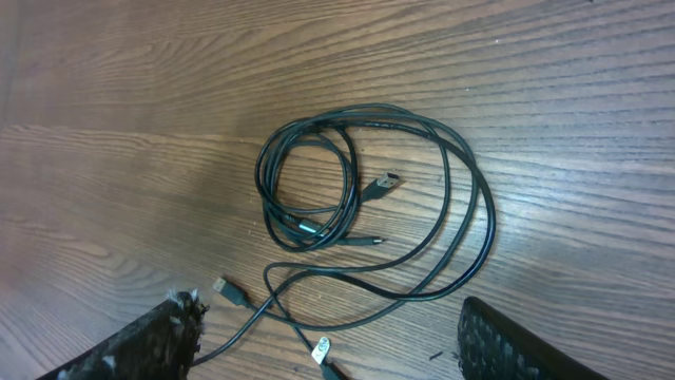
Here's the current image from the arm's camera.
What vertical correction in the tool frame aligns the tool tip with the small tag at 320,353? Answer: Move 17.3cm down.
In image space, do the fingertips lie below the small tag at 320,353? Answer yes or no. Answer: No.
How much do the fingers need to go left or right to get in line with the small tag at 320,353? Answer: About 1.3cm to the left, I think.
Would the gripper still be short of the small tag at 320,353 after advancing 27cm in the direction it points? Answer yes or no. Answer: No.
